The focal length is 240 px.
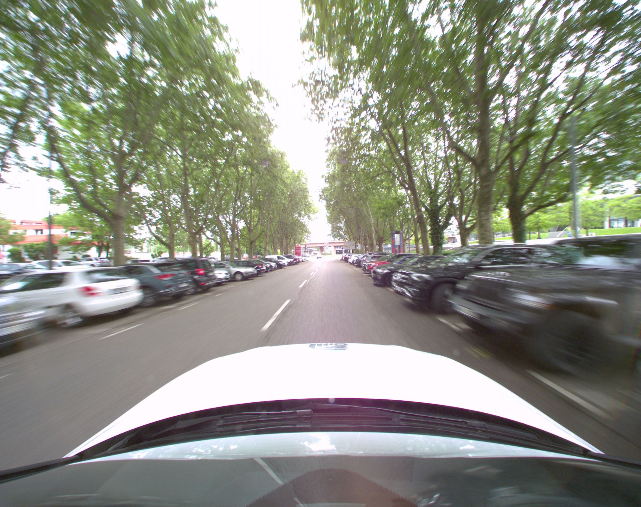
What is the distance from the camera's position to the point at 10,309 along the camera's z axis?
4343 millimetres

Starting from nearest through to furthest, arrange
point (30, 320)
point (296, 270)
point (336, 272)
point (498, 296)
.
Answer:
point (498, 296) < point (30, 320) < point (336, 272) < point (296, 270)

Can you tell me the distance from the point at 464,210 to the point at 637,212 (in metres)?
30.4

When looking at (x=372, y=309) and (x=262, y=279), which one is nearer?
(x=372, y=309)

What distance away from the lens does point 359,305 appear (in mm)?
6987

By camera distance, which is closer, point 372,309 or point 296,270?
point 372,309

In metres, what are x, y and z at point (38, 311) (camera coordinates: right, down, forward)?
(-5.89, 1.20, 4.93)

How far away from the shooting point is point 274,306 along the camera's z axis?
23.4 ft

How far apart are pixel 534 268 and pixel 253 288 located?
35.1ft

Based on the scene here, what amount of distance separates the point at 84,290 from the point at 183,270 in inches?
130

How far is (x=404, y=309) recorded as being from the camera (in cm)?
644

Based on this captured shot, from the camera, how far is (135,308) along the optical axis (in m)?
7.54

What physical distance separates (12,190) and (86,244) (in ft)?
116

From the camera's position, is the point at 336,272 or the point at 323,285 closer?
the point at 323,285

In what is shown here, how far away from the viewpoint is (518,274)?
3.51 meters

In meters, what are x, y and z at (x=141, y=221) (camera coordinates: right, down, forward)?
(-21.39, -3.55, 27.90)

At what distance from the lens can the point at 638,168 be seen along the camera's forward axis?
14.8 m

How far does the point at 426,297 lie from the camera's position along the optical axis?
6105 mm

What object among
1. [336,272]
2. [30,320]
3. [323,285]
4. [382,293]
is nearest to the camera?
[30,320]

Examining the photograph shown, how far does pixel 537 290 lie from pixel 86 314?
9.28 metres

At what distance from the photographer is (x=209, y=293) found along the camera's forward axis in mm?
10797

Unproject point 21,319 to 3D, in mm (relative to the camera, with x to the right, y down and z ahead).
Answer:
(-5550, 1212, 4388)

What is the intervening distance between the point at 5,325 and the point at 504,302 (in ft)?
27.0
